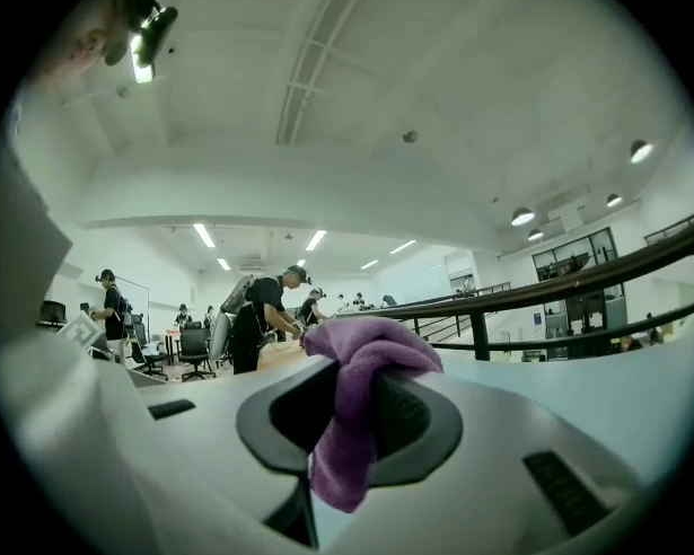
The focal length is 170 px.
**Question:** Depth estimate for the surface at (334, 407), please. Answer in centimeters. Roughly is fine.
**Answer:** 9 centimeters

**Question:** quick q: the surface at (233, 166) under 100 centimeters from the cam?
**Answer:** No

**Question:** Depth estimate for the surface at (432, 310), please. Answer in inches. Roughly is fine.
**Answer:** 34 inches

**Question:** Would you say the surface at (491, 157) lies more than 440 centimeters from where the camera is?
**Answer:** No

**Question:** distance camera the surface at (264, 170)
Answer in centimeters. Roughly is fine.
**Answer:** 183 centimeters

